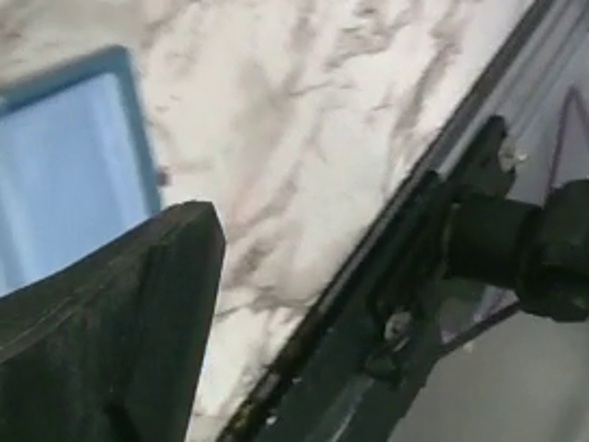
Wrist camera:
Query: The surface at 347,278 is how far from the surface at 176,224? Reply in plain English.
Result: The surface at 176,224 and the surface at 347,278 sit about 397 millimetres from each other.
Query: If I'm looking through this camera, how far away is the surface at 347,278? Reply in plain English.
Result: The distance from the camera to the surface at 347,278 is 527 millimetres.
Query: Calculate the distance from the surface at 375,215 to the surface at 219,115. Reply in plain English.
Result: The distance from the surface at 375,215 to the surface at 219,115 is 161 millimetres.
